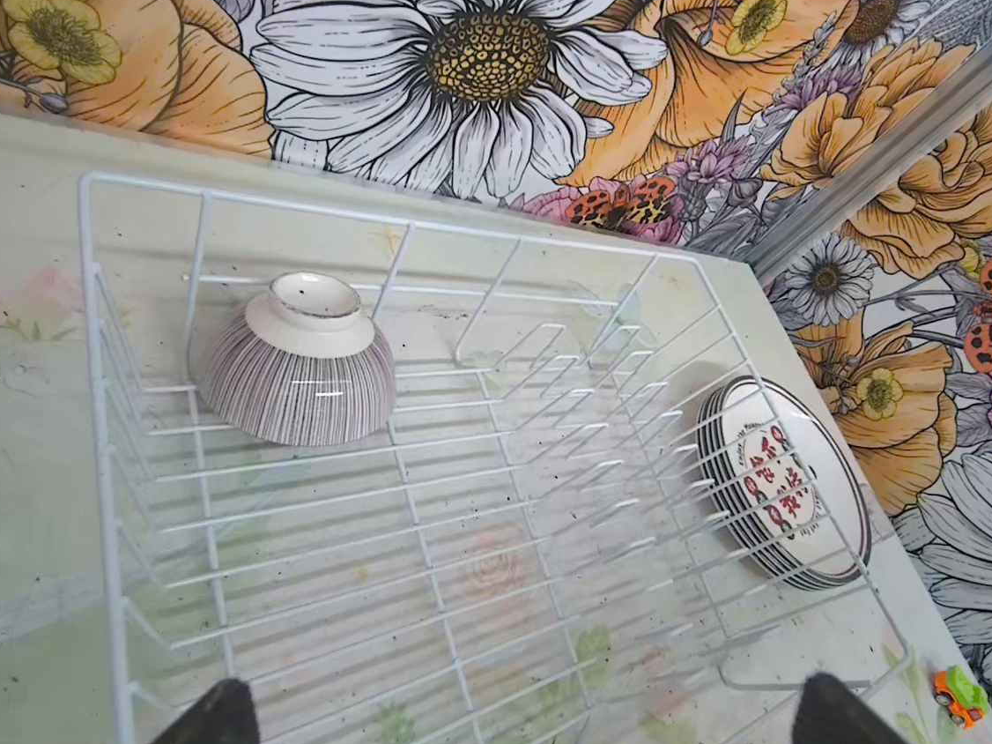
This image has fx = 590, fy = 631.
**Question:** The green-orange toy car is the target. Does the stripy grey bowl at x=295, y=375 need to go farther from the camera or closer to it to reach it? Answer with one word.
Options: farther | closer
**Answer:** farther

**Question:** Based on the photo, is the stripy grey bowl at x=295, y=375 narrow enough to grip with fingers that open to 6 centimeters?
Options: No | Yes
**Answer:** No

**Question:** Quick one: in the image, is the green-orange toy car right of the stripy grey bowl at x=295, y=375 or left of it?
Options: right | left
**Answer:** right

